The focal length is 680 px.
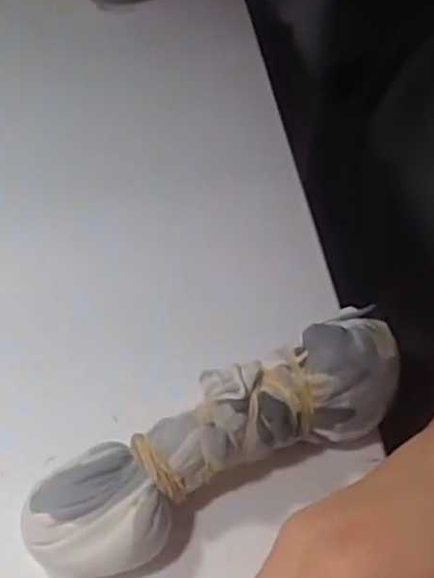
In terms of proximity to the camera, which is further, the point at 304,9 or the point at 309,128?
the point at 309,128

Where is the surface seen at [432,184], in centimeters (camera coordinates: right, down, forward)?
(31.7, -15.3, 104.6)

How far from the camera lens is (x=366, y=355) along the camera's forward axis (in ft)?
0.87

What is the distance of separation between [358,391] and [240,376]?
0.04 meters

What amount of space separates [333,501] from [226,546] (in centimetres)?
8.0

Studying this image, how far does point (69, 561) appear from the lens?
0.756 feet

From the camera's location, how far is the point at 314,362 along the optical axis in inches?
10.32

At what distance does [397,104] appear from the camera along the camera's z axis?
947mm

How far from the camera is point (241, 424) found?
9.84 inches

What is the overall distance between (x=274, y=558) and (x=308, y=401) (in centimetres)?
8.2

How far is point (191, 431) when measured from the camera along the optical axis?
0.25m

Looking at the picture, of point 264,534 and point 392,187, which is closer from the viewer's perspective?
point 264,534

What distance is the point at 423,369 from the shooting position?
941 millimetres

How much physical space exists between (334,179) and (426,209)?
6.77 inches

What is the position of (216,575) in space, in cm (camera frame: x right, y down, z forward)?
(0.0, 10.5, 24.6)

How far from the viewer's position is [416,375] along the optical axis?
0.94m

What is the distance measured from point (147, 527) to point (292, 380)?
0.256 ft

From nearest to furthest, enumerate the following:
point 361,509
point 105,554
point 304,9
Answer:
point 361,509, point 105,554, point 304,9

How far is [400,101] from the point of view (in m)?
0.95

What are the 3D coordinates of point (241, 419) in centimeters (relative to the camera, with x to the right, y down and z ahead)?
(0.9, 4.8, 25.0)

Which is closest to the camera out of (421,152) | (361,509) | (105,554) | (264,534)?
(361,509)
